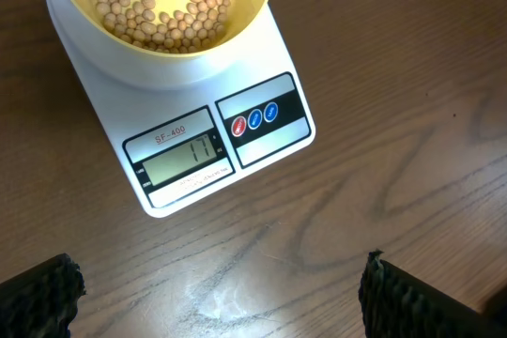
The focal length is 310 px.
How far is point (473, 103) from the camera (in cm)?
31.3
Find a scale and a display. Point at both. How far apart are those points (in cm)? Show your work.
Scale: pixel (198, 134), depth ≈ 22.4 cm
Display: pixel (194, 153), depth ≈ 22.4 cm
Gap in the image plane ≈ 1.4 cm
Depth gap = 22.4 - 22.4 = 0.0 cm
Straight-line distance = √(gap in the image plane² + depth gap²) = √(1.4² + 0.0²) = 1.4 cm
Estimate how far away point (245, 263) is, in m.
0.251
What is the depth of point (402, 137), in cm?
29.1
